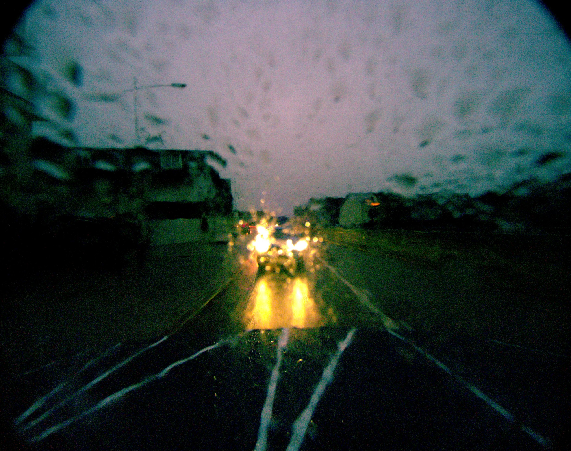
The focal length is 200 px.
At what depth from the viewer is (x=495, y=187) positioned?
13950mm

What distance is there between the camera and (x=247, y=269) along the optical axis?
8079 mm

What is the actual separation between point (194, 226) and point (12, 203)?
951cm

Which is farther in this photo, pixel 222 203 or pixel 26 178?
pixel 222 203

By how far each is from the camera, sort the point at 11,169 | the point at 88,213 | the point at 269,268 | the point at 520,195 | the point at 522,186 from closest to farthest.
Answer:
1. the point at 269,268
2. the point at 11,169
3. the point at 520,195
4. the point at 522,186
5. the point at 88,213

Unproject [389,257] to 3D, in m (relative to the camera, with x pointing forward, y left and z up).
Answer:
(9.40, -4.81, -1.41)

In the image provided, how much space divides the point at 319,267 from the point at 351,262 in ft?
6.53

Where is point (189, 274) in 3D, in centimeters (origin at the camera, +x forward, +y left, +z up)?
(705, 341, -166)

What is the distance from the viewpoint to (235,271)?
7595mm

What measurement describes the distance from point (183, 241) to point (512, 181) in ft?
77.7

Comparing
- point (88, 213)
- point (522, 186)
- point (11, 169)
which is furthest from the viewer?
point (88, 213)

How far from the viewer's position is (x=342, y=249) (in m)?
13.4

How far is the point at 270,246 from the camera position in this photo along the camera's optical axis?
7.46m

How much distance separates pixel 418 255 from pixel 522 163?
43.2ft

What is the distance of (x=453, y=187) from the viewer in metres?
18.5

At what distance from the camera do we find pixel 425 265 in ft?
23.7

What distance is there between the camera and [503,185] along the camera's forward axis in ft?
45.2

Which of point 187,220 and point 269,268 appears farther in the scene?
point 187,220

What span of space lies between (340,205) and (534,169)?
42.8 metres

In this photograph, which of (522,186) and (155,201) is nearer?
(522,186)

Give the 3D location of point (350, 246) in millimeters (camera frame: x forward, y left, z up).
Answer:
(13913, -4446, -1313)

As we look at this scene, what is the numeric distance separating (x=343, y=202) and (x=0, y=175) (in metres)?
54.6

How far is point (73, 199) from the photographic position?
19.0 metres
